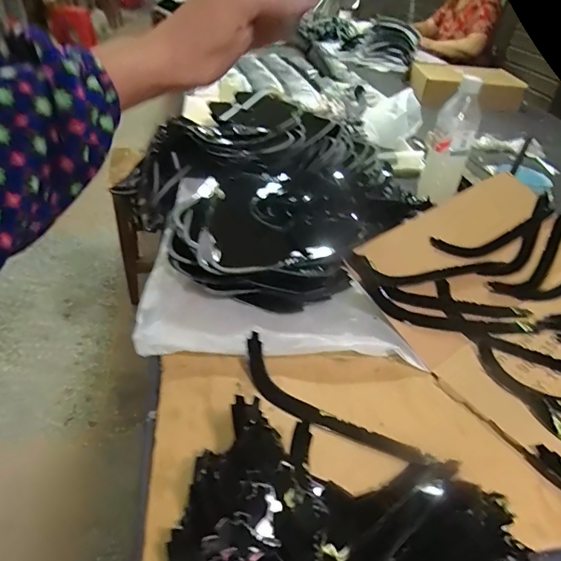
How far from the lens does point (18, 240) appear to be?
0.237 m

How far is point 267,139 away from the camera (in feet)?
2.528

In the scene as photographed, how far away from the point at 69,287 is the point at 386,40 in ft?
5.975

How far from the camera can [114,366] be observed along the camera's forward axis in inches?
57.41

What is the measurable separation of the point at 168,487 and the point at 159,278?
0.258 metres

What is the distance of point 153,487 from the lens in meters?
0.361

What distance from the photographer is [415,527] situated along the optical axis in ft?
1.037

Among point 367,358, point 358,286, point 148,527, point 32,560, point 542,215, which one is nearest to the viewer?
point 148,527

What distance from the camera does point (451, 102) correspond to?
74.2 cm

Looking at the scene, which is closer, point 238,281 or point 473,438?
point 473,438

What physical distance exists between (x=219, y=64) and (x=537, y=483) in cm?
44.9

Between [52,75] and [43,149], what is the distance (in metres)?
0.042

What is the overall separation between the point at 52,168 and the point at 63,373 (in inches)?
54.73

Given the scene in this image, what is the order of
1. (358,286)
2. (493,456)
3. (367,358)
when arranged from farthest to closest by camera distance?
(358,286), (367,358), (493,456)

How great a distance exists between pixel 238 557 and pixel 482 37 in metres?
2.804

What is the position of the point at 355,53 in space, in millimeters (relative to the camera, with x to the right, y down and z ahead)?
(371, -1130, 2104)

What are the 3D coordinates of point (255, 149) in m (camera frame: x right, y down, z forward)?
(-0.045, -0.237, 0.765)

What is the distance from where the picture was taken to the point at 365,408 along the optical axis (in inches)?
17.12

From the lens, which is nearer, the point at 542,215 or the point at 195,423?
the point at 195,423

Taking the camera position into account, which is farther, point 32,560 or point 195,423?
point 32,560

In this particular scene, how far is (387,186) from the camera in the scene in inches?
28.51

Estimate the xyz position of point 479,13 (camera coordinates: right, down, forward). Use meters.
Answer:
(1.040, -1.393, 2.210)

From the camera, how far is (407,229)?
576mm
